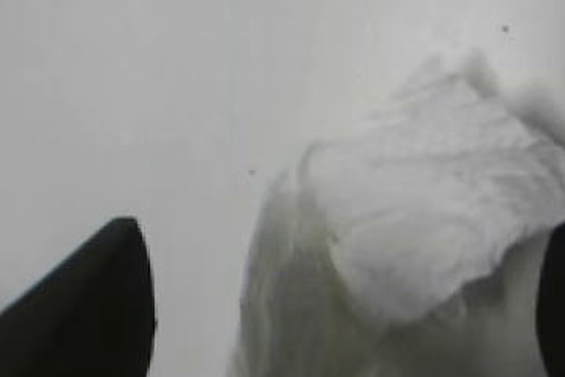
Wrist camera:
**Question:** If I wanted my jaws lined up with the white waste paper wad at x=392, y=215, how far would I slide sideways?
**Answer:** right by 0.009 m

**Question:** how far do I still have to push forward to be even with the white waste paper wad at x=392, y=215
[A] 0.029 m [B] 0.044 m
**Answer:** [A]

